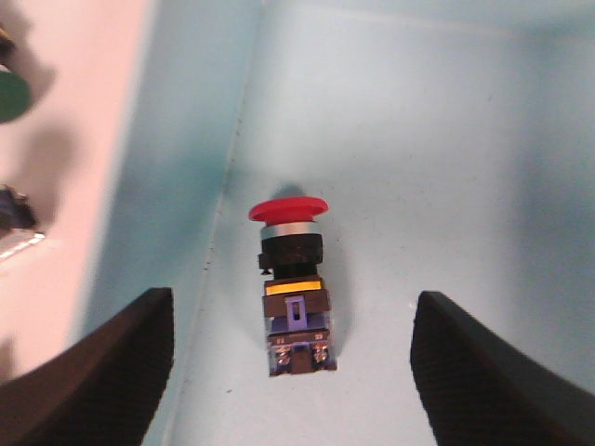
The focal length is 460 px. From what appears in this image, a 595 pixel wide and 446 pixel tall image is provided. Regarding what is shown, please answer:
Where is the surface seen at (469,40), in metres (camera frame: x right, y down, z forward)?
(0.097, -0.095, 0.256)

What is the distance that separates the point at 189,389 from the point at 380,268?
117 mm

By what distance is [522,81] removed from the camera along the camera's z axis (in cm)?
25.1

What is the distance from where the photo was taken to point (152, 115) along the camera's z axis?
6.53 inches

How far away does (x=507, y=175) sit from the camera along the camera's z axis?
0.801 feet

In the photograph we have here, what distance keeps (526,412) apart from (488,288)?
0.598 ft

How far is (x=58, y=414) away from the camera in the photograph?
6.2 centimetres

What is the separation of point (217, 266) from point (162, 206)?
0.228 feet

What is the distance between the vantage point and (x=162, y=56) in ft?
0.547

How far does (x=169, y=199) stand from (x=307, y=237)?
0.217 ft

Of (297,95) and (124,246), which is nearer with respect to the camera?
(124,246)

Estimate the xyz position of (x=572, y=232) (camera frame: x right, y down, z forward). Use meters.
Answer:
(0.143, 0.011, 0.237)

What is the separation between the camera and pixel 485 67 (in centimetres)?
25.3

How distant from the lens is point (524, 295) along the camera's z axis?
23.5cm

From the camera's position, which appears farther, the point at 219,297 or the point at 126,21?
the point at 126,21

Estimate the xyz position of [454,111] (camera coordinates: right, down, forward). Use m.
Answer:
(0.087, -0.055, 0.251)

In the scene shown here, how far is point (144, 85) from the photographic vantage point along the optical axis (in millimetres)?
158

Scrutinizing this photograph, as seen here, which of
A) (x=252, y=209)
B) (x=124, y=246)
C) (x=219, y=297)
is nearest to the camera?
(x=124, y=246)

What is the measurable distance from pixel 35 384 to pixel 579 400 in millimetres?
83

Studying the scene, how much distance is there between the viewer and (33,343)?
0.251 meters

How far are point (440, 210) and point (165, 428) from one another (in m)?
0.179

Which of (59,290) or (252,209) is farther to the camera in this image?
(59,290)

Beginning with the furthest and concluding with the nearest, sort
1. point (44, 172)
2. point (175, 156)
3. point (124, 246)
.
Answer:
point (44, 172)
point (175, 156)
point (124, 246)
